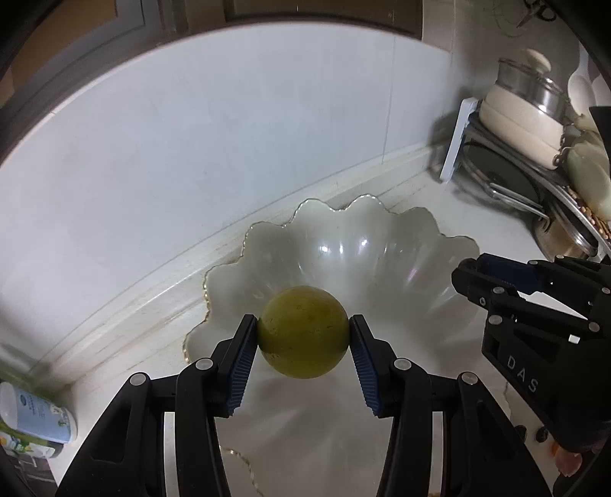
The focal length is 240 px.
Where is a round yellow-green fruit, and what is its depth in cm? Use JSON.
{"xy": [304, 332], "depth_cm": 9.2}
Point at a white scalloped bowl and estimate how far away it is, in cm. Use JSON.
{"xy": [432, 245], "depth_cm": 21.9}
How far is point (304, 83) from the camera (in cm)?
16.9
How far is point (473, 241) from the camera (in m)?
0.191
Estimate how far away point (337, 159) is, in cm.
26.4
